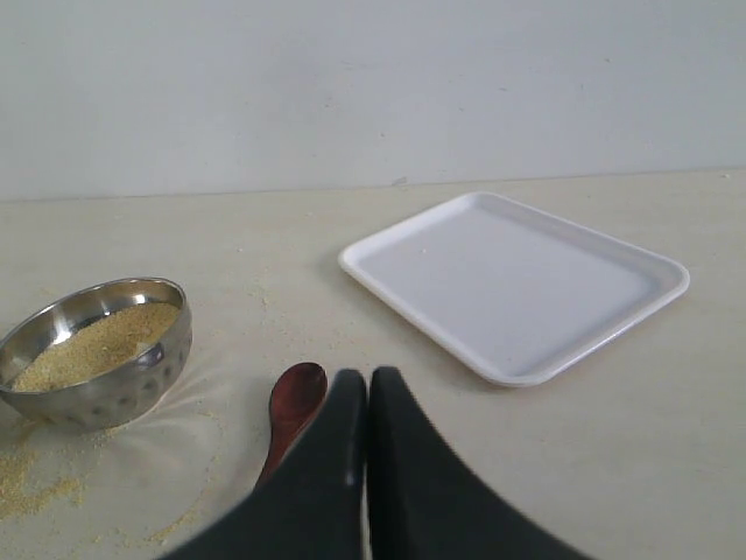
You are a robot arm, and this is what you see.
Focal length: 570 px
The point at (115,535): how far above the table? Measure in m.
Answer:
0.000 m.
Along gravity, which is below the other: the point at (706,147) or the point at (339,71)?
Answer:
The point at (706,147).
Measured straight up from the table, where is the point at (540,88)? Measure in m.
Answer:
0.102 m.
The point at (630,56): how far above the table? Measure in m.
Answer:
0.125 m.
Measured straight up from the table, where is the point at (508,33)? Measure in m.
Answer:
0.161 m.
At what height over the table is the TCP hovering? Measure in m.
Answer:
0.198 m.
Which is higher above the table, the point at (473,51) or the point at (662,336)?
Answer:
The point at (473,51).
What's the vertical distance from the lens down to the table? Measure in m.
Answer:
0.284 m.
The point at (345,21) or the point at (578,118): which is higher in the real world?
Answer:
The point at (345,21).
